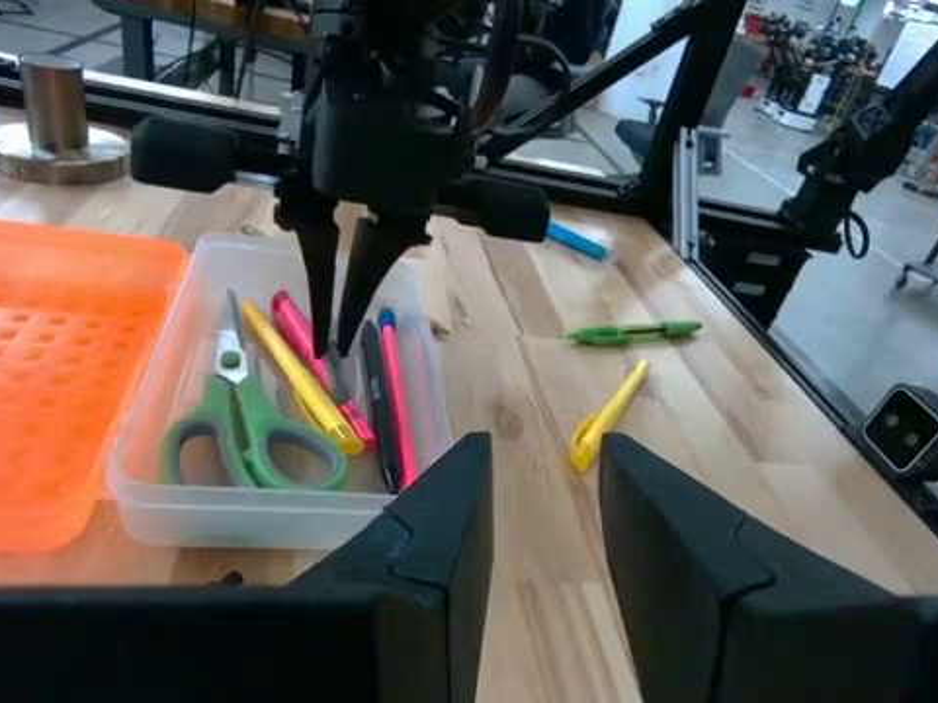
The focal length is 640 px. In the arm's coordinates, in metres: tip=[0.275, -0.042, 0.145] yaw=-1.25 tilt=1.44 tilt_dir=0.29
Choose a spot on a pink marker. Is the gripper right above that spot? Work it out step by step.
Pink marker: pixel (385, 313)
Spot straight below the gripper: below the image
Offset right in the image ~ -0.061 m
Offset up in the image ~ 0.290 m
Image right, in the arm's axes = (cos(yaw), sin(yaw)) = (cos(-1.25), sin(-1.25)) = (0.315, -0.949)
Image up, in the arm's axes = (-sin(yaw), cos(yaw)) = (0.949, 0.315)
Move = offset right * image right + offset up * image up = -0.061 * (0.315, -0.949) + 0.290 * (0.949, 0.315) = (0.256, 0.149) m
Target = tip + move = (0.275, -0.042) + (0.256, 0.149) = (0.531, 0.107) m
Length of the move = sqrt(0.256**2 + 0.149**2) = 0.296 m
Lined up (within 0.02 m)? 0.296 >= 0.02, so no
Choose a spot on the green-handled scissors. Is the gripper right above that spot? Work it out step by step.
Green-handled scissors: pixel (239, 418)
Spot straight below the gripper: below the image
Offset right in the image ~ -0.108 m
Offset up in the image ~ 0.159 m
Image right, in the arm's axes = (cos(yaw), sin(yaw)) = (cos(-1.25), sin(-1.25)) = (0.315, -0.949)
Image up, in the arm's axes = (-sin(yaw), cos(yaw)) = (0.949, 0.315)
Move = offset right * image right + offset up * image up = -0.108 * (0.315, -0.949) + 0.159 * (0.949, 0.315) = (0.117, 0.153) m
Target = tip + move = (0.275, -0.042) + (0.117, 0.153) = (0.392, 0.111) m
Length of the move = sqrt(0.117**2 + 0.153**2) = 0.193 m
Lined up (within 0.02 m)? 0.193 >= 0.02, so no
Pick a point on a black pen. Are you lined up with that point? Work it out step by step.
Black pen: pixel (372, 350)
Spot straight below the gripper: below the image
Offset right in the image ~ -0.061 m
Offset up in the image ~ 0.245 m
Image right, in the arm's axes = (cos(yaw), sin(yaw)) = (cos(-1.25), sin(-1.25)) = (0.315, -0.949)
Image up, in the arm's axes = (-sin(yaw), cos(yaw)) = (0.949, 0.315)
Move = offset right * image right + offset up * image up = -0.061 * (0.315, -0.949) + 0.245 * (0.949, 0.315) = (0.213, 0.135) m
Target = tip + move = (0.275, -0.042) + (0.213, 0.135) = (0.488, 0.093) m
Length of the move = sqrt(0.213**2 + 0.135**2) = 0.252 m
Lined up (within 0.02 m)? 0.252 >= 0.02, so no
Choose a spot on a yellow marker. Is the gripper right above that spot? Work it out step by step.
Yellow marker: pixel (325, 416)
Spot straight below the gripper: below the image
Offset right in the image ~ -0.072 m
Offset up in the image ~ 0.171 m
Image right, in the arm's axes = (cos(yaw), sin(yaw)) = (cos(-1.25), sin(-1.25)) = (0.315, -0.949)
Image up, in the arm's axes = (-sin(yaw), cos(yaw)) = (0.949, 0.315)
Move = offset right * image right + offset up * image up = -0.072 * (0.315, -0.949) + 0.171 * (0.949, 0.315) = (0.140, 0.122) m
Target = tip + move = (0.275, -0.042) + (0.140, 0.122) = (0.415, 0.080) m
Length of the move = sqrt(0.140**2 + 0.122**2) = 0.186 m
Lined up (within 0.02 m)? 0.186 >= 0.02, so no
